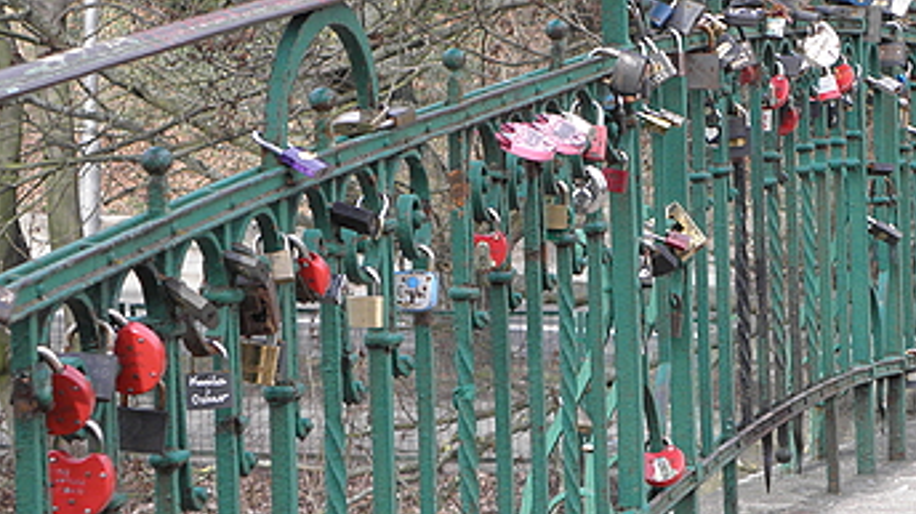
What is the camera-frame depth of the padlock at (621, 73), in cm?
592.7
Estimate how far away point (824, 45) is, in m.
8.272
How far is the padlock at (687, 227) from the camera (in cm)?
660.3
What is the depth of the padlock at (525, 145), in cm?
517.0
